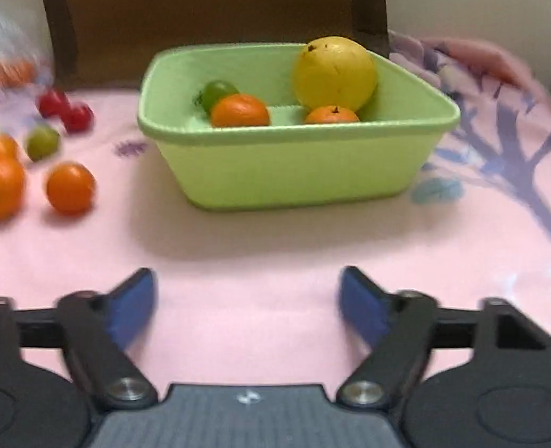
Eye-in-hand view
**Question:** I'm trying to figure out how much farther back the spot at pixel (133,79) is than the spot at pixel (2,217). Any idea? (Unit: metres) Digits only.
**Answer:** 0.175

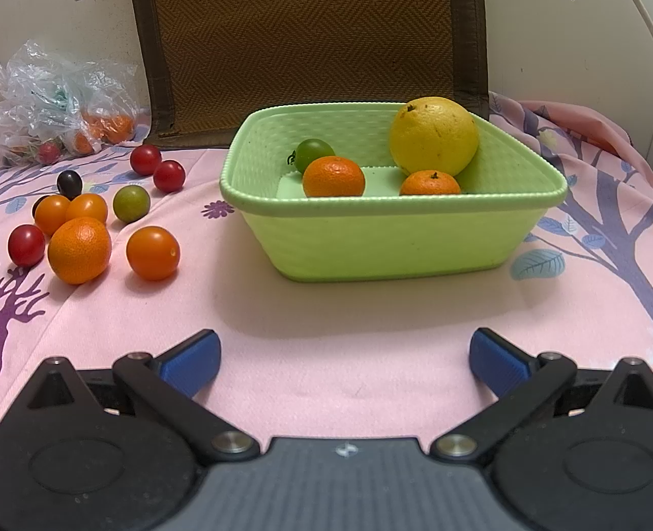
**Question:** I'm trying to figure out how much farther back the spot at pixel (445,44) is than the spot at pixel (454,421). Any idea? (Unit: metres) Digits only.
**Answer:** 0.188

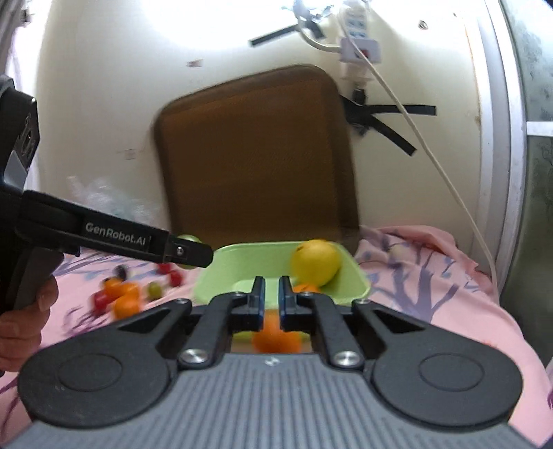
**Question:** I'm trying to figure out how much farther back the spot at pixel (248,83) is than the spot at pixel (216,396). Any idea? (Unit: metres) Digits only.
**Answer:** 0.375

